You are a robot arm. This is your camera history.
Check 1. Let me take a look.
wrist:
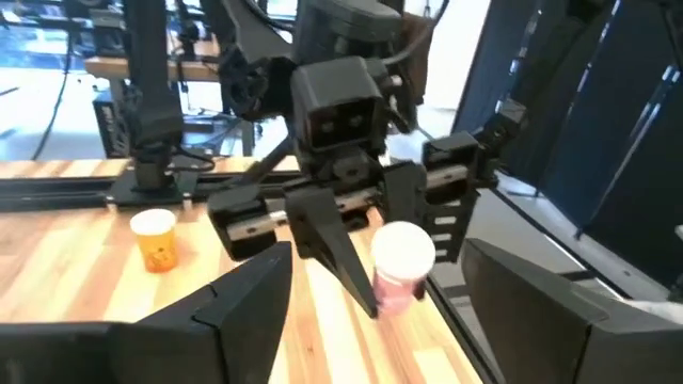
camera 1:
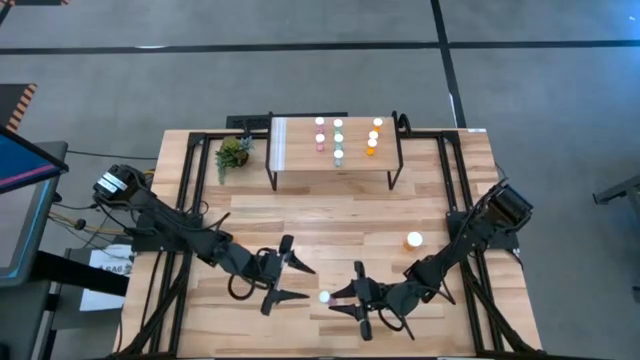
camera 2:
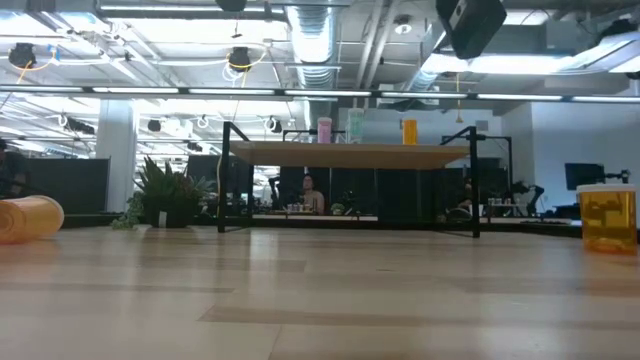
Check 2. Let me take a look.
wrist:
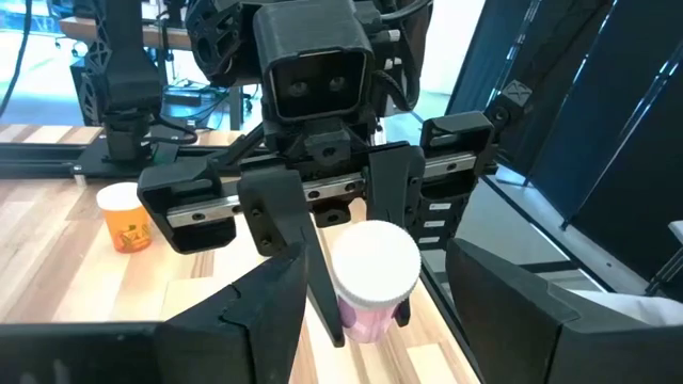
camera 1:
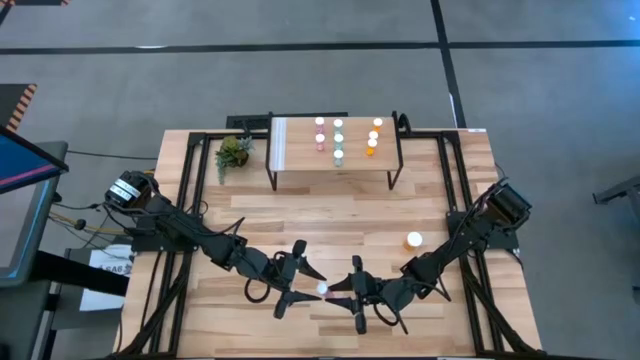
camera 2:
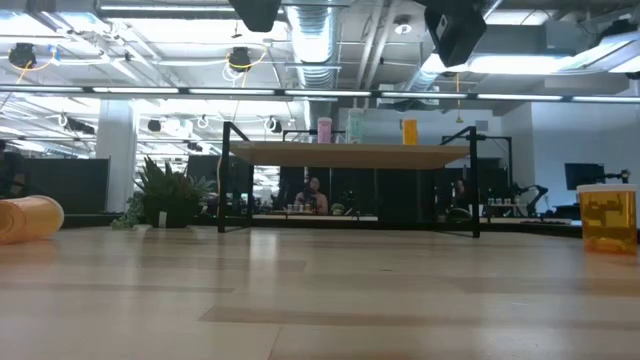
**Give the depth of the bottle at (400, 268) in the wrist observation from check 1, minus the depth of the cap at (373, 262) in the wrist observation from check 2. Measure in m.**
0.042 metres

